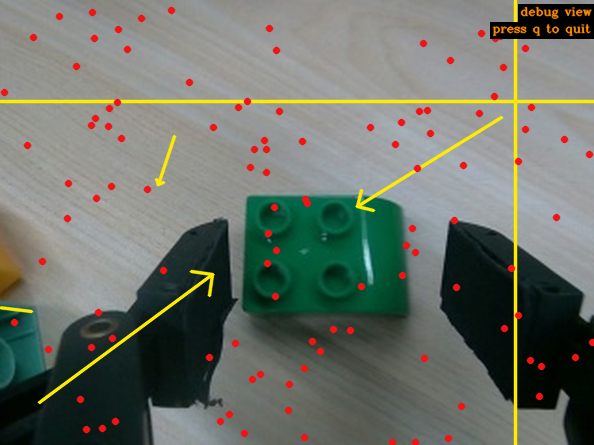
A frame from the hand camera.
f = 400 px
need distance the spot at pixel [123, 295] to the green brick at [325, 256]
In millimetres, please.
Approx. 64mm
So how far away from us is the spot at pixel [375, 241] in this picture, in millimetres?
Approx. 114mm
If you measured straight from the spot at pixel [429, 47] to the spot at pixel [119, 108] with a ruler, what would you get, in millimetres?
Approx. 116mm
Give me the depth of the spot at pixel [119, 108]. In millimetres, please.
Approx. 143mm
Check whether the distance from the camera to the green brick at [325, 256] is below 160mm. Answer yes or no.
Yes
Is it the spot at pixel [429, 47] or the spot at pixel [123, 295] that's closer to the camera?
The spot at pixel [123, 295]
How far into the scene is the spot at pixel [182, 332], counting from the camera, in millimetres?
Approx. 67mm
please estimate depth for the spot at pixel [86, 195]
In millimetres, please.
Approx. 134mm
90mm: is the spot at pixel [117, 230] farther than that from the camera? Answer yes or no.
Yes
